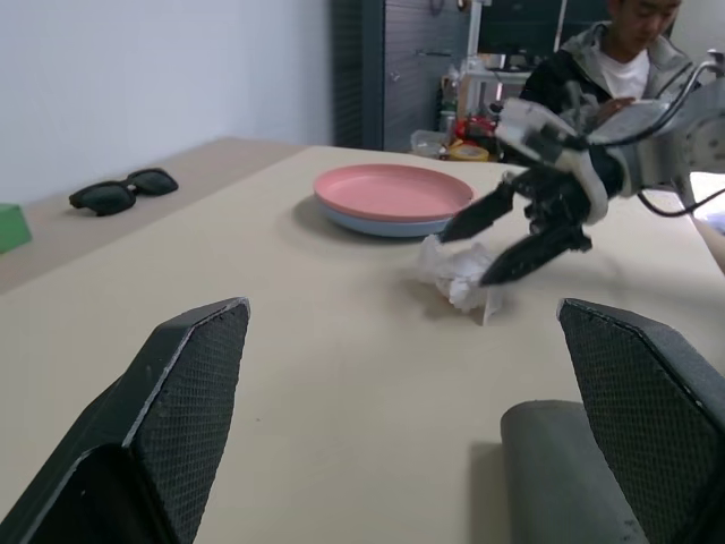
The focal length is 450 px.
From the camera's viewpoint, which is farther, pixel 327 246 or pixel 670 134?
pixel 327 246

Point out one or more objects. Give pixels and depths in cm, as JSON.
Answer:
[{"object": "seated person", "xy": [612, 51], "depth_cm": 101.0}]

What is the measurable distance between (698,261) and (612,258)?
0.279 ft

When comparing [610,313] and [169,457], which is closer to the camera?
[169,457]

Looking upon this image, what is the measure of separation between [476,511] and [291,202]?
44.1 cm

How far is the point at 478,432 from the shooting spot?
0.247 m

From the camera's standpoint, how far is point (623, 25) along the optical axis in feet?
3.195

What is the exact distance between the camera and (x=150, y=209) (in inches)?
21.56

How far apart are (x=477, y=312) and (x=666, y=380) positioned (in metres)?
0.290

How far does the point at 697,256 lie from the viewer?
0.443 m

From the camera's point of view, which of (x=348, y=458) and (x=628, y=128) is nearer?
(x=348, y=458)

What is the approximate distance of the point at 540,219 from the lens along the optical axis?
1.137 feet

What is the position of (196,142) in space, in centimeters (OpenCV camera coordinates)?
(-30.5, -24.7, 81.6)

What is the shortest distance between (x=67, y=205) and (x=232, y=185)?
20.7 centimetres

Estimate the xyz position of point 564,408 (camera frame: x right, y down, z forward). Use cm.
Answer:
(9.9, 6.5, 21.7)

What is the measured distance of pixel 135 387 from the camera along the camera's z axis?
0.063 meters

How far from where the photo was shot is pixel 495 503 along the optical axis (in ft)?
0.687

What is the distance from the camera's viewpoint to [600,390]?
85mm
